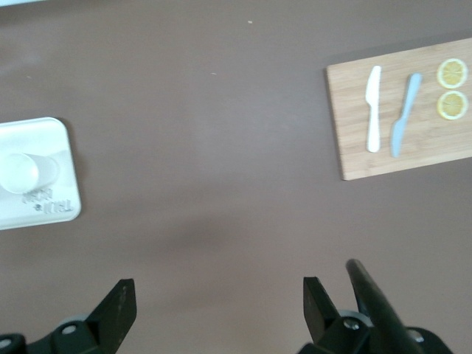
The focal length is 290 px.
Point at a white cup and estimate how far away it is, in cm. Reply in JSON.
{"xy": [25, 172], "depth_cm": 56.0}
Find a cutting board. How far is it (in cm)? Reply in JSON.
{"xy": [435, 139], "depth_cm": 58.2}
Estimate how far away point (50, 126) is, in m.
0.593
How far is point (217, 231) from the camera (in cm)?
62.0
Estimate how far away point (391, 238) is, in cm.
62.1
